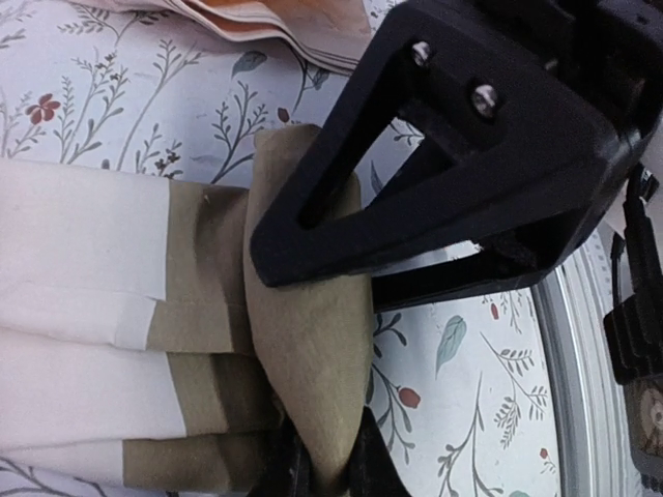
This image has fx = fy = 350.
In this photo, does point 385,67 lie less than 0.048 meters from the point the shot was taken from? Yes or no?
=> no
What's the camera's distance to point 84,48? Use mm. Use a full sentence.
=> Point 84,48 lies at roughly 111 millimeters from the camera.
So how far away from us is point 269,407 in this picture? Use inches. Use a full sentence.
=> The depth of point 269,407 is 3.7 inches.
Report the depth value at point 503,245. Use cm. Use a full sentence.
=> Point 503,245 lies at roughly 9.5 centimeters from the camera.
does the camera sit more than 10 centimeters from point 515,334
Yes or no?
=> yes
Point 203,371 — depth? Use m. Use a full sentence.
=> The estimated depth of point 203,371 from the camera is 0.091 meters.
